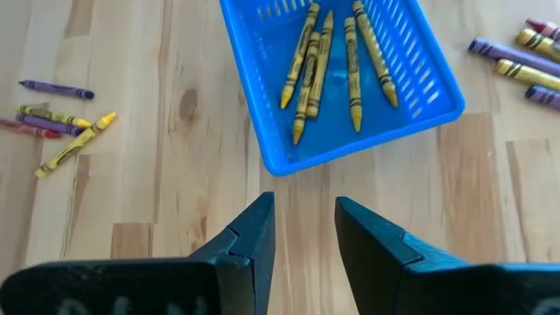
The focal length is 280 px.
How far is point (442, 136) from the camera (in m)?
0.20
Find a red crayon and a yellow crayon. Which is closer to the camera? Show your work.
Red crayon: at (545, 27), depth: about 19.5 cm
Yellow crayon: at (90, 132), depth: about 25.8 cm
Comparison: 19.5 < 25.8
Closer: red crayon
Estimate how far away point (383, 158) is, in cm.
20.8
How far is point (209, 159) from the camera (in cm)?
23.6
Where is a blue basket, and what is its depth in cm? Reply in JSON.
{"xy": [263, 21], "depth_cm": 23.8}
